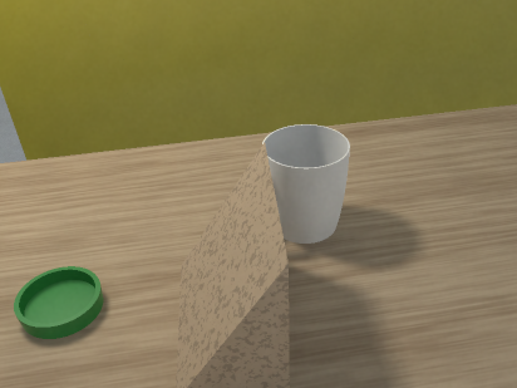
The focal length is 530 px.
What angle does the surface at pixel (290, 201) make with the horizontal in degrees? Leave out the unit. 87
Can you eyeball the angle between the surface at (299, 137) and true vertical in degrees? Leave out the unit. 1
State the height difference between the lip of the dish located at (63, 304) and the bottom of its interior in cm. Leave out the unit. 1.1
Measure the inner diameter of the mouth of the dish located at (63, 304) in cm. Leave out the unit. 5.6
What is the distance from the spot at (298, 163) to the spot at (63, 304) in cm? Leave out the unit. 23.1
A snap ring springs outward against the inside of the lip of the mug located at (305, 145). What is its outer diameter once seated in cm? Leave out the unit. 6.9
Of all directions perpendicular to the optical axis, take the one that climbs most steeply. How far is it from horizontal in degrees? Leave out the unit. 55
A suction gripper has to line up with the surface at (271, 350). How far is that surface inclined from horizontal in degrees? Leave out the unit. 90
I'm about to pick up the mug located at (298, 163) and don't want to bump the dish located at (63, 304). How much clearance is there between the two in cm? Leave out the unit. 12.2
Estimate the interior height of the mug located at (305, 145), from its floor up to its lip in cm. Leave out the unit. 7.4
